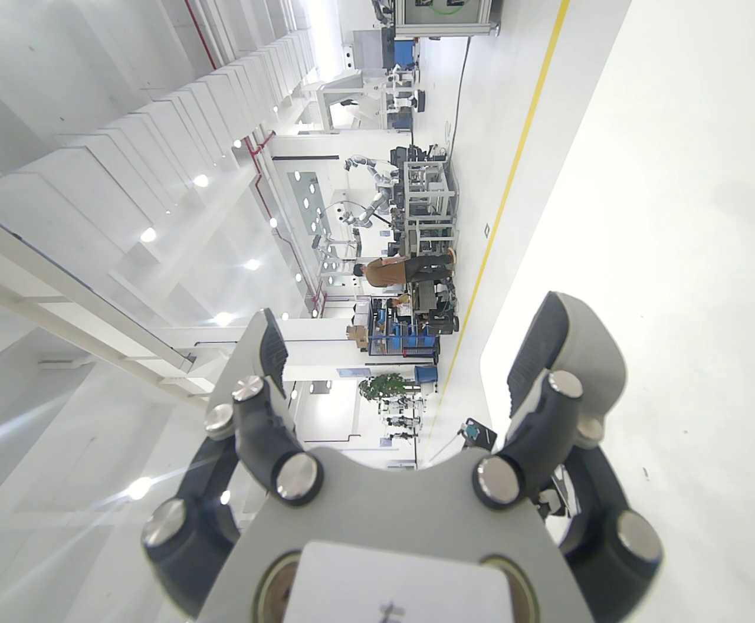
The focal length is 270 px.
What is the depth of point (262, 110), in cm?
479.8
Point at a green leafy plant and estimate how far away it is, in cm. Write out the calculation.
Pixel: (384, 386)
Endpoints: (360, 391), (404, 381)
Apparent size = √((404 − 360)² + (391 − 381)²) = 45 px
True size ≈ 108.6 cm
Depth = focal length × true size / apparent size = 270 × 108.6 / 45 = 651.6 cm
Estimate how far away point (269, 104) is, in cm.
497.1
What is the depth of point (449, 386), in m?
4.580
